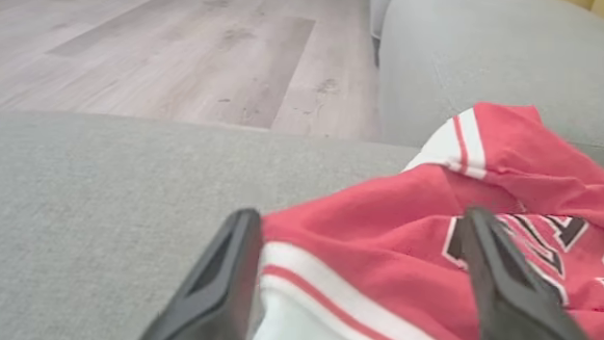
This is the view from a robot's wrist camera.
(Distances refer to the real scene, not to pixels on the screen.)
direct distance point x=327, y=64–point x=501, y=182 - 155 cm
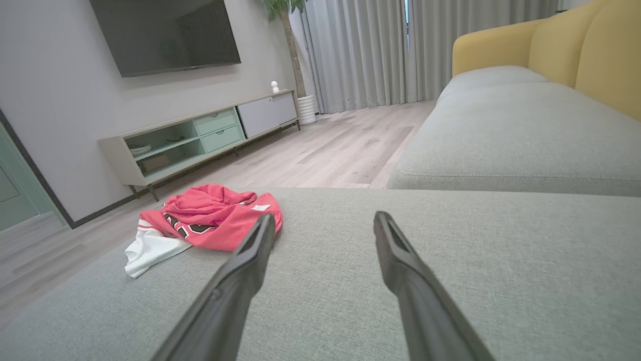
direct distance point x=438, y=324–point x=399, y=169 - 57 cm
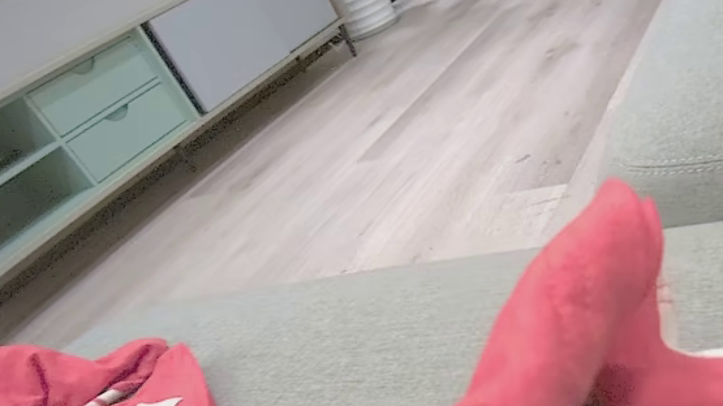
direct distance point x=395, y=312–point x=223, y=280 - 128 cm
